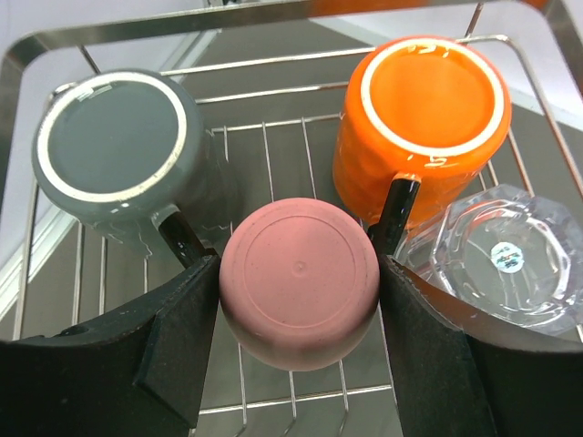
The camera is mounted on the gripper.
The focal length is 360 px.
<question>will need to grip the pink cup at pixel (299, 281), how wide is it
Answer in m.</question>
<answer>Roughly 0.06 metres.</answer>
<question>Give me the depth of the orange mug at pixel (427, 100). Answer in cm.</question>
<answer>I'd say 18 centimetres.</answer>
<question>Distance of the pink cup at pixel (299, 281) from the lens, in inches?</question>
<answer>The camera is 5 inches from the pink cup at pixel (299, 281).</answer>
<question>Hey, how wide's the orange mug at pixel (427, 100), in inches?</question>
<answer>That'd be about 3 inches.</answer>
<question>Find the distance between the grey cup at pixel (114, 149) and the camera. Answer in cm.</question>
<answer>Depth: 16 centimetres.</answer>
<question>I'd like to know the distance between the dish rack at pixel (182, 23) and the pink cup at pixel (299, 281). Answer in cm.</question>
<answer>Straight line: 16 centimetres.</answer>
